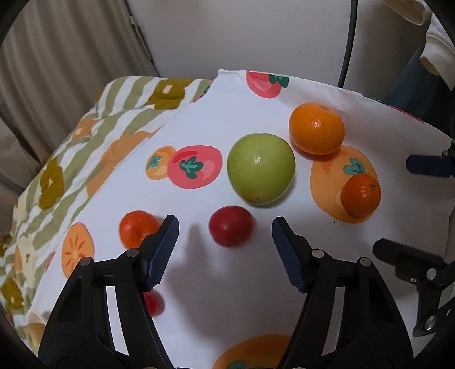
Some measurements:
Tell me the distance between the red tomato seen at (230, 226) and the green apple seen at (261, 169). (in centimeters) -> 4.4 cm
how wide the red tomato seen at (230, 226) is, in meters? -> 0.032 m
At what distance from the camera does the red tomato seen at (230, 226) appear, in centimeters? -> 11.7 cm
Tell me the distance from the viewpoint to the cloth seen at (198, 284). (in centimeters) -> 11.7 cm
